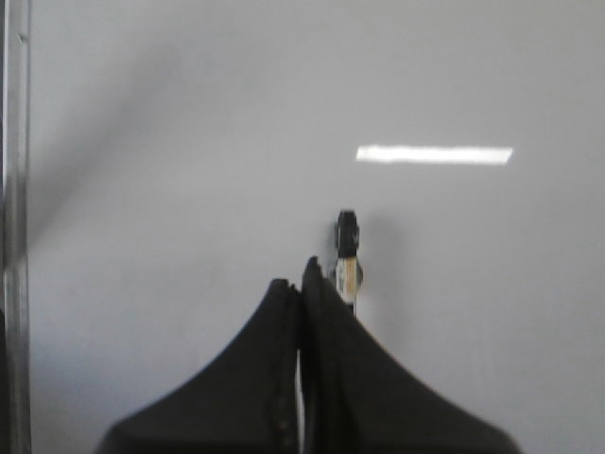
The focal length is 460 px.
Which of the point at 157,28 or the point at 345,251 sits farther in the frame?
the point at 157,28

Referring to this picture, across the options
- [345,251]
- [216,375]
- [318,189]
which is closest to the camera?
[216,375]

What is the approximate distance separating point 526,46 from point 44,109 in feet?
1.39

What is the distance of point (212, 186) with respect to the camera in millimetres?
413

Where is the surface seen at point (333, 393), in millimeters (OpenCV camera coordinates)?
(5, 29, 72)

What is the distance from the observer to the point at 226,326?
42.0 cm

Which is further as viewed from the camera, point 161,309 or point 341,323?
point 161,309

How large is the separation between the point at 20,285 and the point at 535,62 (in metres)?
0.49

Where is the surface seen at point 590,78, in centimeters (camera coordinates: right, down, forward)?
(24.2, -10.8, 39.4)

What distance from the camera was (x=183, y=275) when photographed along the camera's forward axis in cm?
41.8

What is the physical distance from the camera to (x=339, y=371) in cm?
7.5

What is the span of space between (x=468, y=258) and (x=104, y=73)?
36.0 cm

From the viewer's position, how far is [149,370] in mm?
425

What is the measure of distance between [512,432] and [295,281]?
236 mm

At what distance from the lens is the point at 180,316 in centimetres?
42.1

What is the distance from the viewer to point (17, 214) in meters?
0.42

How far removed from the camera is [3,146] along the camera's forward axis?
41.2 cm

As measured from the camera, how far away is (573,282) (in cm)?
40.4

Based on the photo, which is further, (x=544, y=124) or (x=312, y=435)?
(x=544, y=124)

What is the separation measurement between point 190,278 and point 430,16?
31.0 centimetres

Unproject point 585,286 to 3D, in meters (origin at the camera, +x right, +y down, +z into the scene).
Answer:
(0.244, 0.069, 0.404)

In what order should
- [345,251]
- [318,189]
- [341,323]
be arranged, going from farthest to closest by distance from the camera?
[318,189]
[345,251]
[341,323]

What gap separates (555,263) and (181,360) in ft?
1.12
